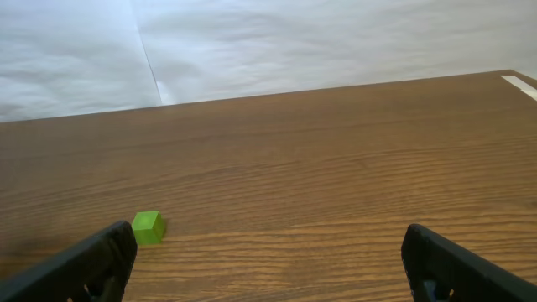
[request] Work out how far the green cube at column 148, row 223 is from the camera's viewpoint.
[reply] 29.9 cm
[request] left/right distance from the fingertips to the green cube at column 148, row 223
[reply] Left by 14.1 cm
